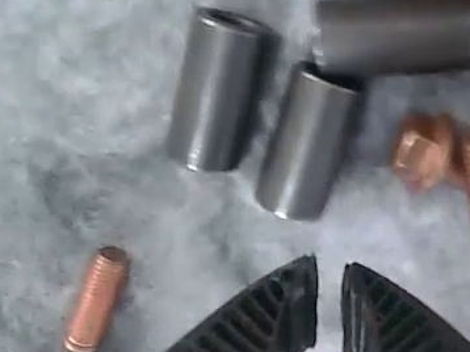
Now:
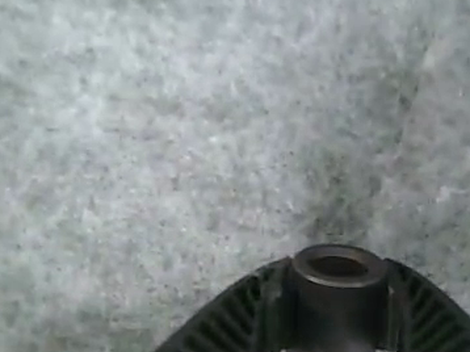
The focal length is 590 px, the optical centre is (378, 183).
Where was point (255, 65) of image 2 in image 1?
out of view
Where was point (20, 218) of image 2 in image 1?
out of view
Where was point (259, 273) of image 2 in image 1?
on the gripper
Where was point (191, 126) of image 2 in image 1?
out of view
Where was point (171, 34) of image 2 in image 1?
out of view
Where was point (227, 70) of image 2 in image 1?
out of view
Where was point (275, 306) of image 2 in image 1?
on the gripper
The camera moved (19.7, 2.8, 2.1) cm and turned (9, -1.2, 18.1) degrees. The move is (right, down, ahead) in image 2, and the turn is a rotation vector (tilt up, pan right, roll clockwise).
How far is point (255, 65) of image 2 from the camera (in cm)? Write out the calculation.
In image 1: out of view, so can't triangulate
Depth: about 12.7 cm
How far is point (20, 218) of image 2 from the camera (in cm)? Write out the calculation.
In image 1: out of view, so can't triangulate
Depth: about 13.4 cm
